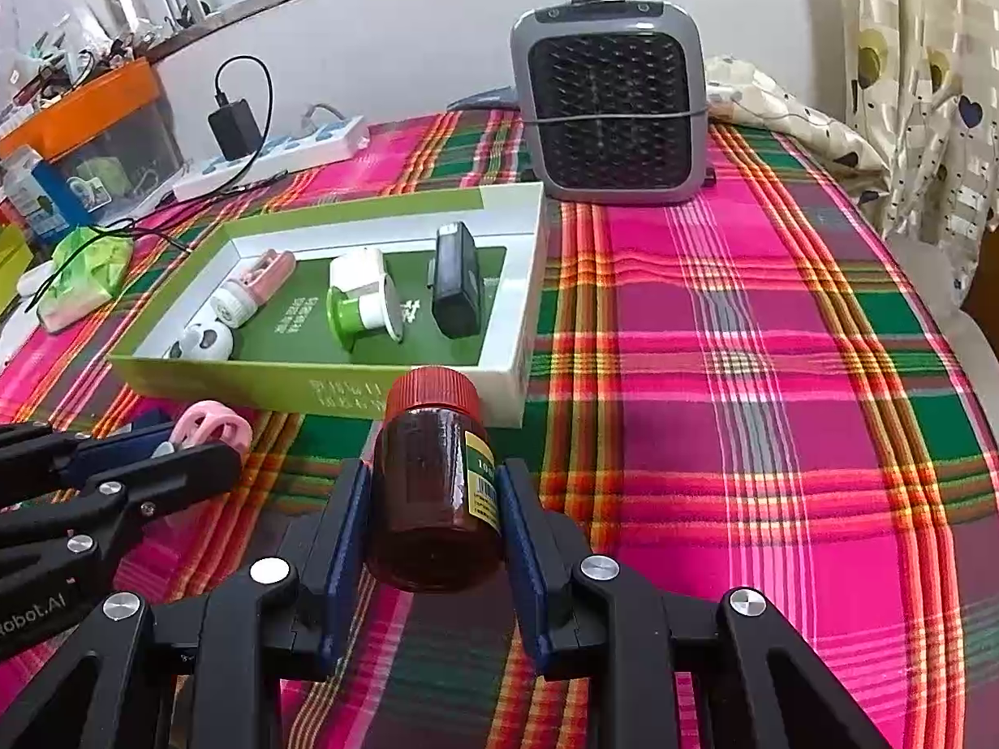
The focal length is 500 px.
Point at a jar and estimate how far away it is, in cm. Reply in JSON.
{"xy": [432, 531], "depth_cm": 9.8}
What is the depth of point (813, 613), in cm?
10.7
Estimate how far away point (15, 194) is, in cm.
56.4
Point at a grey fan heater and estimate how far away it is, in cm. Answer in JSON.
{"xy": [609, 73], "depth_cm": 23.8}
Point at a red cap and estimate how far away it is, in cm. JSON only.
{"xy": [432, 385], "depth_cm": 13.4}
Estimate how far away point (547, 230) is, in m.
0.275
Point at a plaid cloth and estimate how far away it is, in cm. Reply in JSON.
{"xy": [748, 406], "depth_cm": 17.1}
